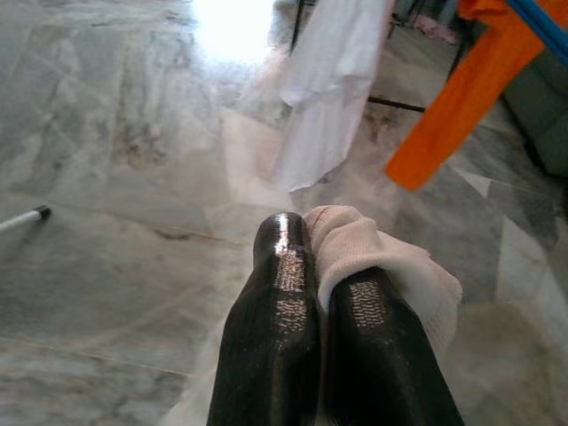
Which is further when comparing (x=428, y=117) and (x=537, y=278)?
(x=537, y=278)

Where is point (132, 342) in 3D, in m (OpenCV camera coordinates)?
(-0.292, 0.242, 0.671)

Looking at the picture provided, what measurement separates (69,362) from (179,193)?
422mm

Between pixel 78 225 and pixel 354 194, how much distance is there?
0.686 m

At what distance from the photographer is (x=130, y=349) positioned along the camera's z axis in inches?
26.09

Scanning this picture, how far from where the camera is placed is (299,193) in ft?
3.136

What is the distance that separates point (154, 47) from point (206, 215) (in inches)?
28.38

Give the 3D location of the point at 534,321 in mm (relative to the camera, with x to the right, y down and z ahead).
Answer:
(608, 267, 882)

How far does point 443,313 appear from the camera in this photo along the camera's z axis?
0.263ft

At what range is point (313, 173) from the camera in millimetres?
907

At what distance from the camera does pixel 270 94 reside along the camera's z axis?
1.184m

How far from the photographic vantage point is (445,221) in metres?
1.000

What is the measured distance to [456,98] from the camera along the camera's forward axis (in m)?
0.735

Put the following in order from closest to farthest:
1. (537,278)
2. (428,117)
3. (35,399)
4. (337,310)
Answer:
(337,310)
(35,399)
(428,117)
(537,278)

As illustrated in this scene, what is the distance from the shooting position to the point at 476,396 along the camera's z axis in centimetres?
78.3

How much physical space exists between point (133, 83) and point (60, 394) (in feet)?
2.816

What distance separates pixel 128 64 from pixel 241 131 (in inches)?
17.93

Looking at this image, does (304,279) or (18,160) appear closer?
(304,279)

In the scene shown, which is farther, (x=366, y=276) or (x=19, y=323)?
(x=19, y=323)

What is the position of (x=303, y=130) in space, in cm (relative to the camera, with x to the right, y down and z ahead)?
(3.3, -18.5, 80.6)

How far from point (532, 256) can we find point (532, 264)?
0.031 m

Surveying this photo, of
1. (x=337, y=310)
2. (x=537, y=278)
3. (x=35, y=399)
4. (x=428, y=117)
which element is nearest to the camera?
(x=337, y=310)

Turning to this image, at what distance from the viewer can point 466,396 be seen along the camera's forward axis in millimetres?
779
